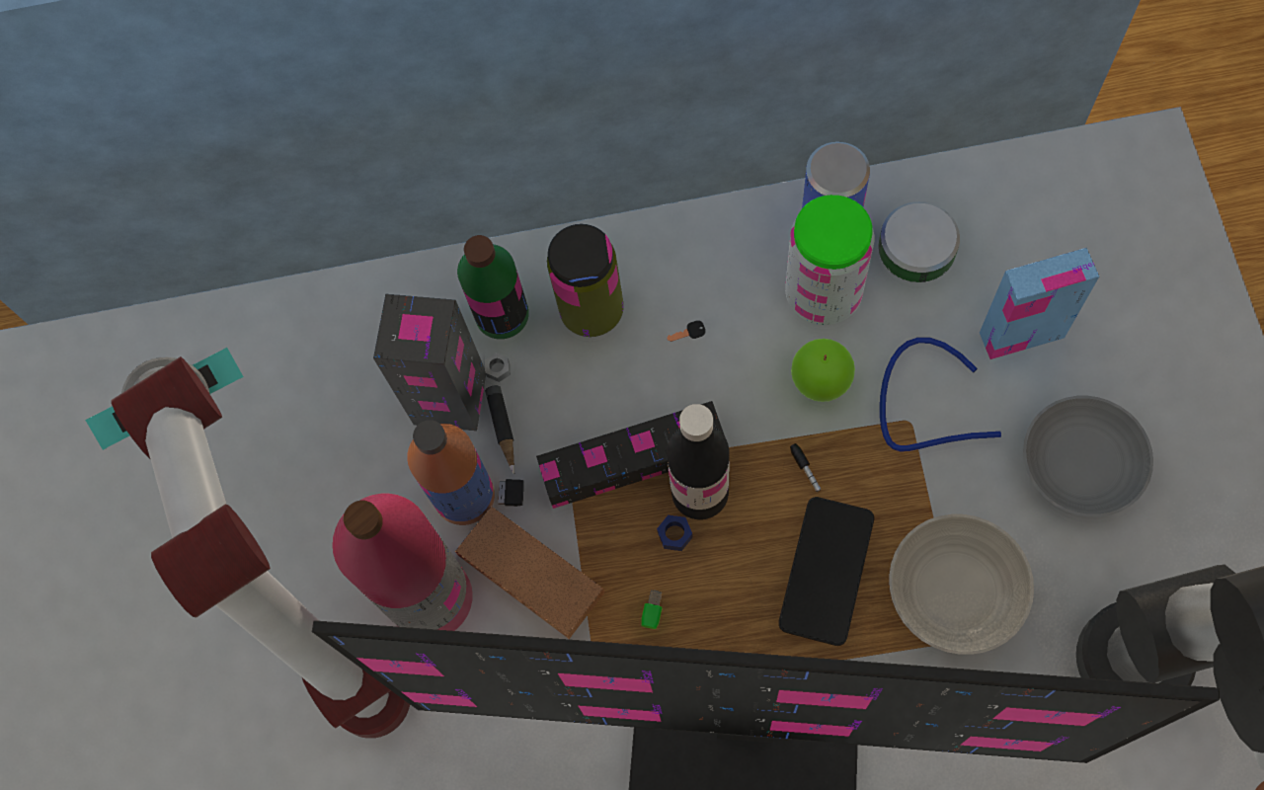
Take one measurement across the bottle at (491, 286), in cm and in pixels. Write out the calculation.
True size ≈ 5.8 cm
Opposite edges: (465, 295), (518, 278)
Apparent size = √((518 - 465)² + (295 - 278)²) = 56 px
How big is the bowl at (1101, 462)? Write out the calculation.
True size ≈ 13.0 cm
Opposite edges: (1029, 426), (1146, 485)
Apparent size = √((1146 - 1029)² + (485 - 426)²) = 131 px
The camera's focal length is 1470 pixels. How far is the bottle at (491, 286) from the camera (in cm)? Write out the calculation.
Depth = focal length · true size / apparent size = 1470 · 5.8 / 56 = 152.2 cm
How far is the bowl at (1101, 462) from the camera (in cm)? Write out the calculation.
Depth = focal length · true size / apparent size = 1470 · 13.0 / 131 = 145.9 cm
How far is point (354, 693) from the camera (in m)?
1.354
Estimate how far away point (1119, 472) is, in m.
1.517
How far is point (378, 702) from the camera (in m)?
1.423
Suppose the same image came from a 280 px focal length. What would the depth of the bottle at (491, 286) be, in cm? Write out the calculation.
Depth = focal length · true size / apparent size = 280 · 5.8 / 56 = 29.0 cm
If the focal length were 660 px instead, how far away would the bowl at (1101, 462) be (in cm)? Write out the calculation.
Depth = focal length · true size / apparent size = 660 · 13.0 / 131 = 65.5 cm
